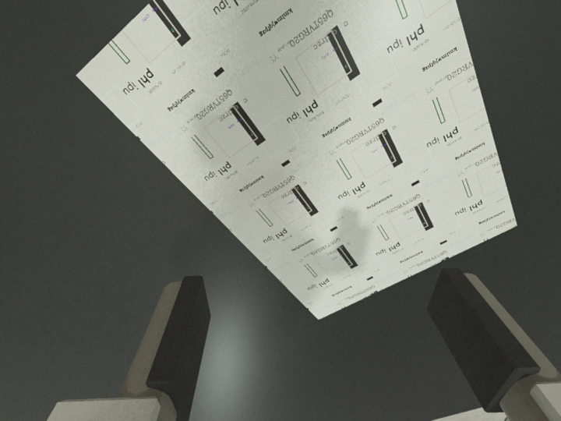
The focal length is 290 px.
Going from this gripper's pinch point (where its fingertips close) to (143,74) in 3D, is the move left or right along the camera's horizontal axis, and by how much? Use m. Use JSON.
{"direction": "left", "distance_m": 0.101}

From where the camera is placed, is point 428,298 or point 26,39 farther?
point 428,298

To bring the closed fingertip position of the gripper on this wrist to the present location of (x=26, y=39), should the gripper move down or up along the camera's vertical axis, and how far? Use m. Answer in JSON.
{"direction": "up", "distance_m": 0.131}

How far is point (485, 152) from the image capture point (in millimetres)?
219

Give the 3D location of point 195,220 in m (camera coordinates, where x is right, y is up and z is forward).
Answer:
(-0.070, -0.008, 0.237)

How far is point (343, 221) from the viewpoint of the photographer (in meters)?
0.25

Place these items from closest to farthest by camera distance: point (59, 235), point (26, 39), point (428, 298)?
1. point (26, 39)
2. point (59, 235)
3. point (428, 298)

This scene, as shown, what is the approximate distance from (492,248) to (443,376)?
0.756ft

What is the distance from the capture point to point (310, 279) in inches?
11.05

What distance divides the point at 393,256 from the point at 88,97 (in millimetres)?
271

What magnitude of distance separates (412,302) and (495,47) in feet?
0.78

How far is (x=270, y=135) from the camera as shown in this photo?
203 mm

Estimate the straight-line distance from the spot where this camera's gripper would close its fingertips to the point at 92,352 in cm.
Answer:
33.6

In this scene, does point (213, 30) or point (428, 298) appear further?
point (428, 298)

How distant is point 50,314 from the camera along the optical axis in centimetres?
28.6

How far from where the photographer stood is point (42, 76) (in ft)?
0.58

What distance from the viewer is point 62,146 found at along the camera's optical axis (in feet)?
0.65

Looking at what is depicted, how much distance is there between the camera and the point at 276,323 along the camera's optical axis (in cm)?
31.4

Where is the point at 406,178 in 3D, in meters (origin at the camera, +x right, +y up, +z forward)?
(0.100, 0.026, 0.227)

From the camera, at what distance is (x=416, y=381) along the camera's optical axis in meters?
0.40

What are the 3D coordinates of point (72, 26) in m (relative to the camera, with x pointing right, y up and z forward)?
(-0.118, 0.105, 0.163)

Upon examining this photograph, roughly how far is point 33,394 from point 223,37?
475mm

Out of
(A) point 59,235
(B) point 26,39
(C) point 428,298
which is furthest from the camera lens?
(C) point 428,298

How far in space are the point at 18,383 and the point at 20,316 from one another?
5.22 inches

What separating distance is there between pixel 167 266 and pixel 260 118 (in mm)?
159

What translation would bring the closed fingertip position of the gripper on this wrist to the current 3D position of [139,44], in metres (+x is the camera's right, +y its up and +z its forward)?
(-0.099, 0.130, 0.059)

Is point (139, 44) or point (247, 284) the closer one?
point (139, 44)
